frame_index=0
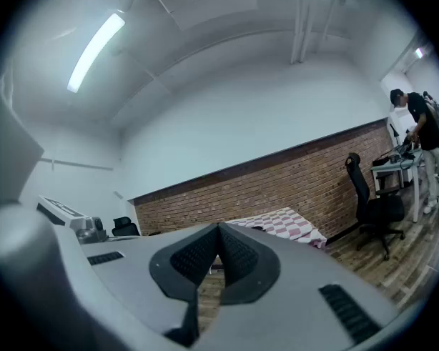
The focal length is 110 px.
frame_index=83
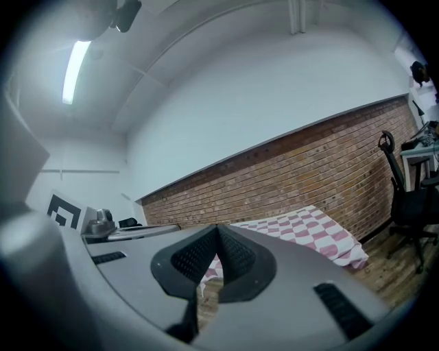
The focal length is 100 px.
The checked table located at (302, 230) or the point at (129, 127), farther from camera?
The point at (129, 127) is farther.
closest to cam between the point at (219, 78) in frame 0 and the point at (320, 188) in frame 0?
the point at (320, 188) in frame 0
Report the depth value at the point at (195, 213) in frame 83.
Approximately 1.28 meters.
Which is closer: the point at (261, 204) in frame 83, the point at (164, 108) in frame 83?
Pretty sure it's the point at (261, 204) in frame 83.
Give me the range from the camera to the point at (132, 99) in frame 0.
1.57 meters or so.
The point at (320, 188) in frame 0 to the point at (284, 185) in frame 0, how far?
That's roughly 0.47 meters.
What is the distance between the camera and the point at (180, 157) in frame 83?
Approximately 1.20 meters.
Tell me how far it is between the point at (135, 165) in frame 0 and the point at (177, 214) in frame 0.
~1.40 meters
